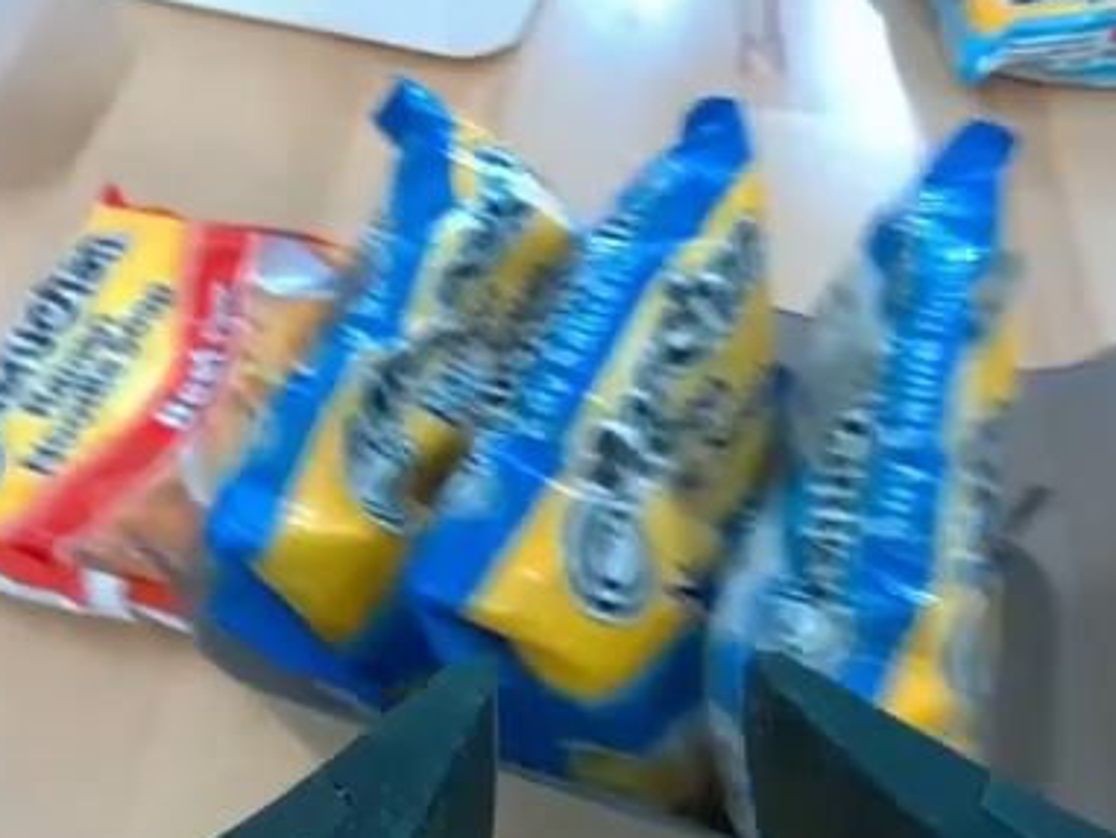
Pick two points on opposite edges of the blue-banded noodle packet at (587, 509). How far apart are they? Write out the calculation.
Actual span: about 12.3 cm
Opposite edges: (543, 772), (646, 168)
Apparent span = sqrt((646 - 543)^2 + (772 - 168)^2) = 613 px
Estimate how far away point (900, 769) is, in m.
0.075
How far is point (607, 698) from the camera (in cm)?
15.7
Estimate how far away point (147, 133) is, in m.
0.344
